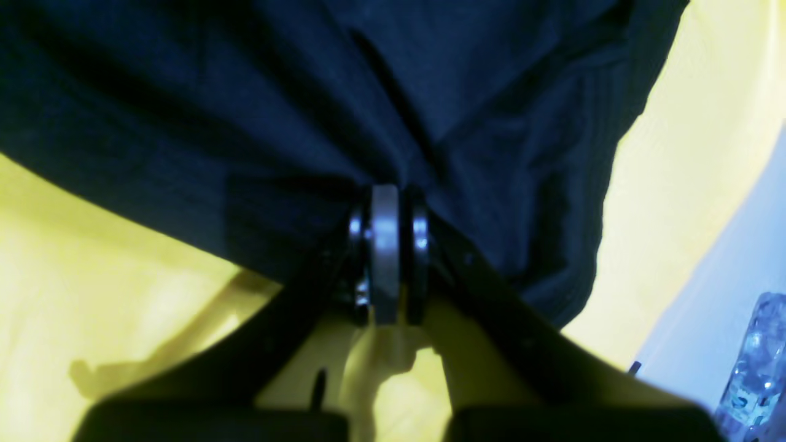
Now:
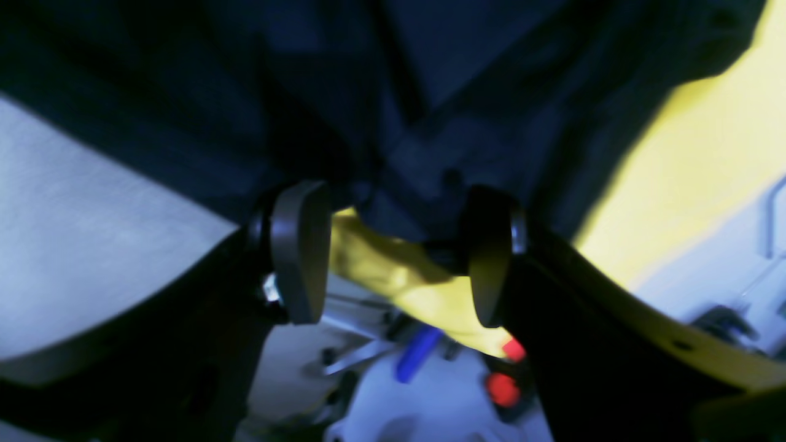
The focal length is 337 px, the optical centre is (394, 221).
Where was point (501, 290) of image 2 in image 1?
on the gripper
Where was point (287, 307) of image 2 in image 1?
on the gripper
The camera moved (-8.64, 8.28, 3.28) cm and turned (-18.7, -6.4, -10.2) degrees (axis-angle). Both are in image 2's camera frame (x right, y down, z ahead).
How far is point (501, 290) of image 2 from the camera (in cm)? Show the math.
Match in image 1: it moves with the camera, so can't triangulate
Depth by eye: about 8.6 cm
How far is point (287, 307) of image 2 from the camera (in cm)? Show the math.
Match in image 1: it moves with the camera, so can't triangulate
Depth by eye: about 8.8 cm
